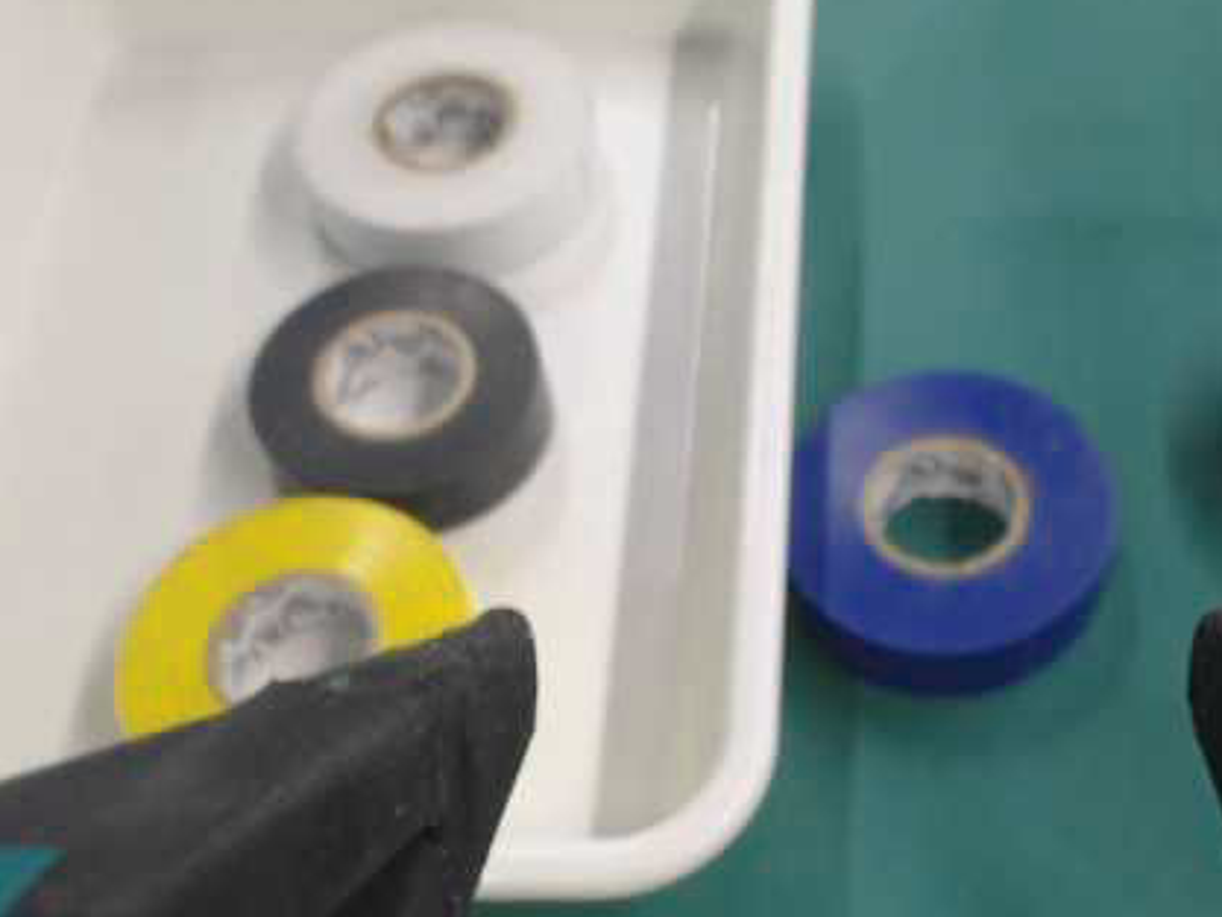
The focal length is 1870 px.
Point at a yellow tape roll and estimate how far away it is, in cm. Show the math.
Pixel: (294, 590)
Endpoints: (117, 653), (435, 541)
Size in pixels = √((435 − 117)² + (653 − 541)²) = 337 px
Physical size ≈ 6.9 cm
Depth = focal length × physical size ÷ size in pixels = 1870 × 6.9 ÷ 337 = 38.3 cm
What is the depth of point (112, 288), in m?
0.47
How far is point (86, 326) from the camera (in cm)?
46.3
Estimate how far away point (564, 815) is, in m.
0.39
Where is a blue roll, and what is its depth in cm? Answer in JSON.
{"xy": [918, 622], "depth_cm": 38.9}
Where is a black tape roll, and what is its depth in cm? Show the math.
Pixel: (400, 394)
Endpoints: (264, 346), (548, 429)
Size in pixels = √((548 − 264)² + (429 − 346)²) = 296 px
Physical size ≈ 6.8 cm
Depth = focal length × physical size ÷ size in pixels = 1870 × 6.8 ÷ 296 = 43.0 cm
